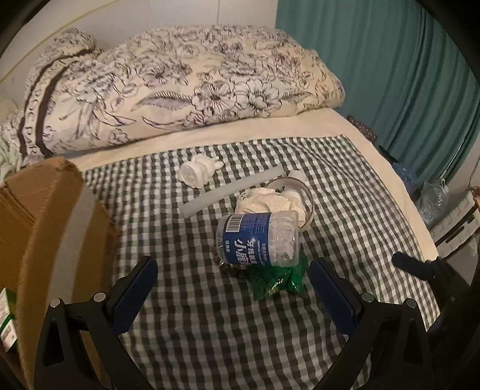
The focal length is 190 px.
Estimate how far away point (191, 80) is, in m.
0.346
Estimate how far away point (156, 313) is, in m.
0.183
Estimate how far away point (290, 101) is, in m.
0.436
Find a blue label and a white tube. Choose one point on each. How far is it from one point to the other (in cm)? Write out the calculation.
Blue label: at (245, 232), depth ≈ 18.9 cm
White tube: at (189, 209), depth ≈ 27.6 cm
Offset across the image ≈ 8.3 cm
Depth offset = 27.6 - 18.9 = 8.7 cm
Straight-line distance = sqrt(offset across the image^2 + depth offset^2) = sqrt(8.3^2 + 8.7^2) = 12.0 cm
